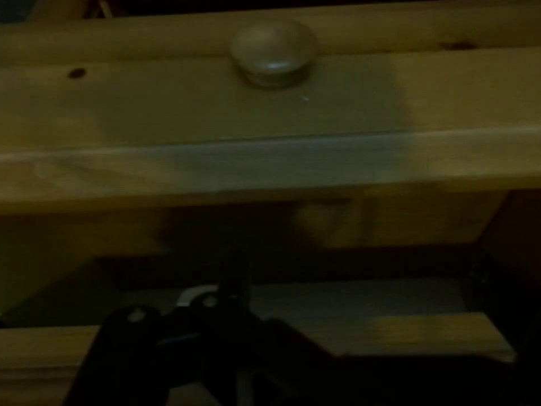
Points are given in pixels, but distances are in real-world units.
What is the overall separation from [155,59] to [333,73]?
102mm

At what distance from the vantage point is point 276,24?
0.735ft

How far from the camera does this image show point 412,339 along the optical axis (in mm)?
292

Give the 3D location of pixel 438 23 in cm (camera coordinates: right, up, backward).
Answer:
(10.3, 10.9, -25.0)

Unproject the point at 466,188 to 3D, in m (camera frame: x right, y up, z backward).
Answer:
(0.093, 0.007, -0.193)

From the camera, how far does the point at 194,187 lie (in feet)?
0.638

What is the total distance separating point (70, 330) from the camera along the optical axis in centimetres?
31.6

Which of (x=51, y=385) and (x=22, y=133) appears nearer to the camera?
(x=22, y=133)

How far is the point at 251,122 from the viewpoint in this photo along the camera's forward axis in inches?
8.09

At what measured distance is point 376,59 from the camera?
0.744ft

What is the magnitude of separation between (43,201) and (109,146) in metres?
0.038

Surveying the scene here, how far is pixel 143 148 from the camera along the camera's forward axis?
0.201 m

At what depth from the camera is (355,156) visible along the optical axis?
19.5cm

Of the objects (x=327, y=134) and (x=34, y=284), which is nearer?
(x=327, y=134)

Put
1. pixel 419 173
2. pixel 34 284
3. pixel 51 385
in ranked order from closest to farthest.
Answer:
pixel 419 173, pixel 51 385, pixel 34 284

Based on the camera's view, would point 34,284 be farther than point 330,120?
Yes

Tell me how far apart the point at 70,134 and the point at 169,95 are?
0.172 feet

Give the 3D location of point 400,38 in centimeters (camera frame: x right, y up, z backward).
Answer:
(7.7, 9.7, -24.3)

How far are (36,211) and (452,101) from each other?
0.687 ft

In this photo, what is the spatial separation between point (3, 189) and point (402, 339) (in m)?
0.260

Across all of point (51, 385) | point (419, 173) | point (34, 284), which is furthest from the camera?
point (34, 284)

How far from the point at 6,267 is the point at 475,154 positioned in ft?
1.230

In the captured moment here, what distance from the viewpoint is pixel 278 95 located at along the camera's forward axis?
21.5cm
